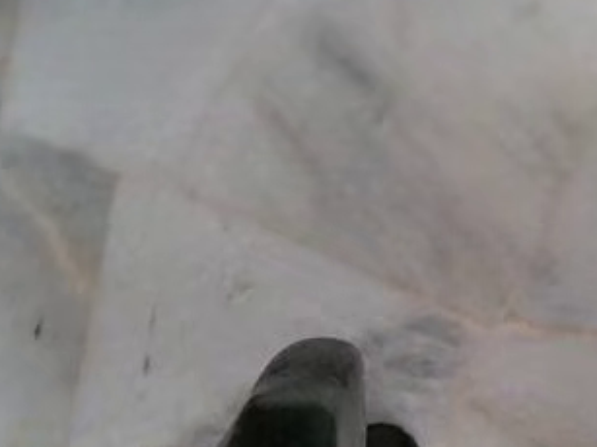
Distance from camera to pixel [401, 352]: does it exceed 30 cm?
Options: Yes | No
Yes
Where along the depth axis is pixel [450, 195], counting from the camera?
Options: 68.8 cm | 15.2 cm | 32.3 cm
68.8 cm
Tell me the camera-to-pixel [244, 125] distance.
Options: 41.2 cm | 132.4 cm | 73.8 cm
73.8 cm
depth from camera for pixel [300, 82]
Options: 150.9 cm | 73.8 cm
73.8 cm
